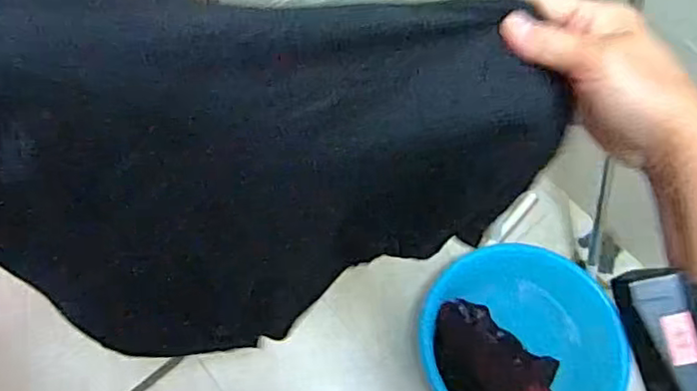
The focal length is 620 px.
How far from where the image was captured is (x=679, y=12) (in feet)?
3.377

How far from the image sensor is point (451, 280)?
1.456m

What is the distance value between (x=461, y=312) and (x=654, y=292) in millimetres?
1158

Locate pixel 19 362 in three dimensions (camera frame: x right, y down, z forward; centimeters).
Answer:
(-79.3, 40.3, 143.2)

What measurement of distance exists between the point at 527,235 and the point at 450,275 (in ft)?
0.876

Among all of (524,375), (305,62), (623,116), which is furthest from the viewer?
(524,375)

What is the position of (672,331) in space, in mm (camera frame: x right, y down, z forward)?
(157, 66, 313)

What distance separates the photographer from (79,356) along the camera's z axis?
1.373 meters

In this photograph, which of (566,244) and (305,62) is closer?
(305,62)

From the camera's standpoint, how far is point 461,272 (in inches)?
57.22

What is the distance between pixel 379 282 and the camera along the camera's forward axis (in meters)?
1.406

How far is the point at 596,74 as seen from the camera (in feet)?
1.066

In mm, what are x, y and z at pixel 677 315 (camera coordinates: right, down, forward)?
(159, 58, 313)

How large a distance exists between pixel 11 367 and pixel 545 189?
1376mm

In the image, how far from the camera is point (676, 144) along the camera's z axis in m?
0.320

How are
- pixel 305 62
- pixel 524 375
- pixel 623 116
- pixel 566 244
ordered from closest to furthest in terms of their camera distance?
1. pixel 623 116
2. pixel 305 62
3. pixel 524 375
4. pixel 566 244

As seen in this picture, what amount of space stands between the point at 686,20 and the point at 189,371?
3.945 feet

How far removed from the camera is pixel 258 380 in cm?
142.8

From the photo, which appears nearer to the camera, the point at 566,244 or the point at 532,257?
the point at 532,257

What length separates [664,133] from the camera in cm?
32.0

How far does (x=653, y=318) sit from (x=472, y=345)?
115.1cm
